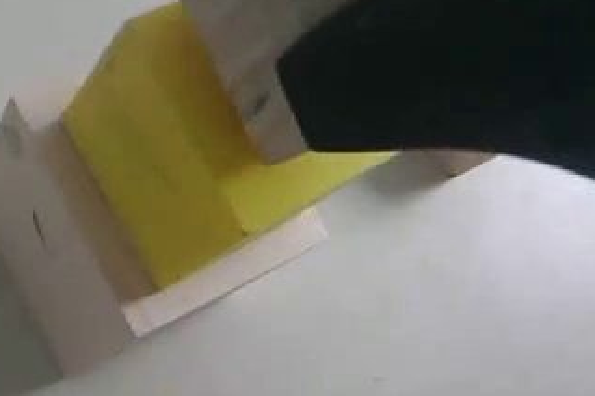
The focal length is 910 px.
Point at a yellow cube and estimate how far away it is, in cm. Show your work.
Location: (151, 121)
Edge pixels: (153, 12), (274, 223)
Size in the image = √((274 − 153)² + (223 − 12)²) = 243 px
Physical size ≈ 5.9 cm
Depth = focal length × physical size / size in the image = 910 × 5.9 / 243 = 22.1 cm
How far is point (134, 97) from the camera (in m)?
0.231
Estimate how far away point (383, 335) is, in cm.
40.1
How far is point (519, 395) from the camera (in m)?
0.423
